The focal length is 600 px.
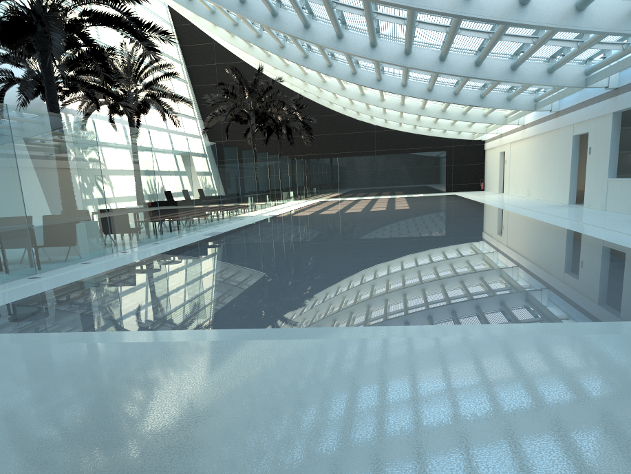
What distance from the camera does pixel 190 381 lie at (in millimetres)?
3949

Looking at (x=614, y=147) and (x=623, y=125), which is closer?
(x=614, y=147)

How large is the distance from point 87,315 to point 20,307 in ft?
4.17

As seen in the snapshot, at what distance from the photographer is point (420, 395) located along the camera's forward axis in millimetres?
3460

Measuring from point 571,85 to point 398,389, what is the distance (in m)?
15.8

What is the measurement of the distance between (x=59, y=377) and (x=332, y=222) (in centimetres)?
1566

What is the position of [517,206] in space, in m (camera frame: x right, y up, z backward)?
(7.22, 1.05, -22.03)

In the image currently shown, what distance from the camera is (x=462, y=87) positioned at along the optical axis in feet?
70.4

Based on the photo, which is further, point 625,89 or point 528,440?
point 625,89

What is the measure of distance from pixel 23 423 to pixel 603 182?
1779 centimetres

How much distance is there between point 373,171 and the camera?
136ft

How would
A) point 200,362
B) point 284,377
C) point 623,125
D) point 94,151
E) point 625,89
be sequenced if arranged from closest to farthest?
point 284,377
point 200,362
point 94,151
point 625,89
point 623,125

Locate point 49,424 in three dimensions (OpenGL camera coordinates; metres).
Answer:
(-1.52, -1.06, -3.30)

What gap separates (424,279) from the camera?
784 cm

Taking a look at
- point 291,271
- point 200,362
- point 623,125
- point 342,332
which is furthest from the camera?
point 623,125

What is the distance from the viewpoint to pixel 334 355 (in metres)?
4.39

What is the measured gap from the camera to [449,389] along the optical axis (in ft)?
11.6

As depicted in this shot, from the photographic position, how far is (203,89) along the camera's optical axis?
143 feet

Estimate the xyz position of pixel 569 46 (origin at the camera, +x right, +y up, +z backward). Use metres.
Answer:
(5.62, 4.12, -14.33)

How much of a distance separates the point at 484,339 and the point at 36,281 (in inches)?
290

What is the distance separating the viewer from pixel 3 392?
3912 mm

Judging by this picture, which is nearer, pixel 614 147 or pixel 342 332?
pixel 342 332

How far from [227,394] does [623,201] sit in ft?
50.5
